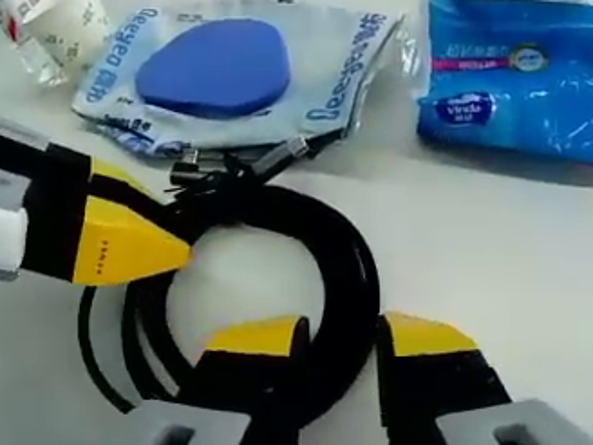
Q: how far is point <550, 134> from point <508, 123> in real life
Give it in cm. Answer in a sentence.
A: Going straight from point <508, 123> to point <550, 134> covers 1.9 cm.
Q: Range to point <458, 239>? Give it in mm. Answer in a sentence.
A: Point <458, 239> is at a depth of 139 mm.
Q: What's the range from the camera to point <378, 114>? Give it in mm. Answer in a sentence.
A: The range from the camera to point <378, 114> is 181 mm.
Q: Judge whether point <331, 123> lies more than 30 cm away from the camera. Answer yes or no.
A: No.
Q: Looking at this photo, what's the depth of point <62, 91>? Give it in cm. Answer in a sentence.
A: The distance from the camera to point <62, 91> is 30.7 cm.
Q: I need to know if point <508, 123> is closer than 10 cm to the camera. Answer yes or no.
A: No.
